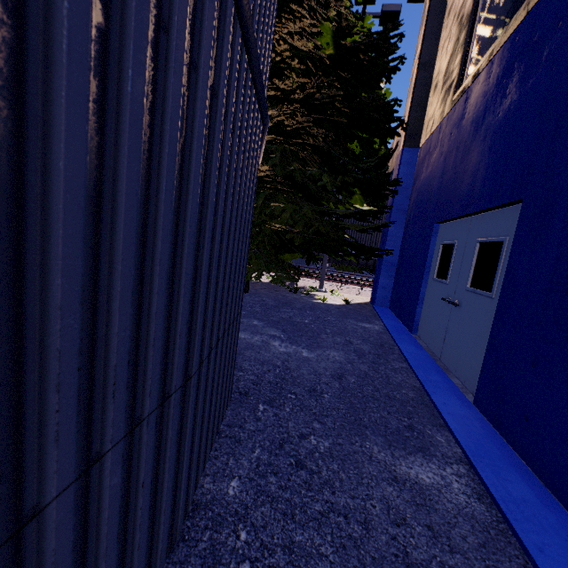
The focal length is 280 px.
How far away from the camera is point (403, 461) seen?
243 cm

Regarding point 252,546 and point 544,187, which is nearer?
point 252,546

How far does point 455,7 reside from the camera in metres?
7.18

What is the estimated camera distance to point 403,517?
190 centimetres

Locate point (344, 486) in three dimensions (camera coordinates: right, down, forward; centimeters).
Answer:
(45, 149, 209)

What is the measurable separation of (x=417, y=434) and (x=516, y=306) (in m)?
1.70

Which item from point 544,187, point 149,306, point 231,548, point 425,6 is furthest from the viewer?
point 425,6

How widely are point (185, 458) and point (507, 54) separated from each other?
245 inches

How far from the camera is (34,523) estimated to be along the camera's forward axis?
683 mm

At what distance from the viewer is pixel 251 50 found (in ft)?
5.34

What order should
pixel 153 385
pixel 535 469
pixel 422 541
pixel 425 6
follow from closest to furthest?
pixel 153 385 < pixel 422 541 < pixel 535 469 < pixel 425 6

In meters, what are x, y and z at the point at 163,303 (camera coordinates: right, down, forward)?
(-0.46, 0.07, 1.08)

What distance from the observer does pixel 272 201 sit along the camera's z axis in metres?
7.32

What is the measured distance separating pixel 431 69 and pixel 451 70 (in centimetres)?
218

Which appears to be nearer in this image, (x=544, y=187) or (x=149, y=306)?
(x=149, y=306)

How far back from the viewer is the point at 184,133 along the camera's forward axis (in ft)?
3.39

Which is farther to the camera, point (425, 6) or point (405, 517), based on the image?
point (425, 6)

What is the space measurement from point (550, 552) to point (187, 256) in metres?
2.77

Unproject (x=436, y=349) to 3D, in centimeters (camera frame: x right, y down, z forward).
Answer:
(279, 120, 521)

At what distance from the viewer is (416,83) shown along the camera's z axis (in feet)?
27.9

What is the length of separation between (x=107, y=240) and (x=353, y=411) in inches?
119

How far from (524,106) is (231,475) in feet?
16.5

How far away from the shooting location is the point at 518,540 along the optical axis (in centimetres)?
183
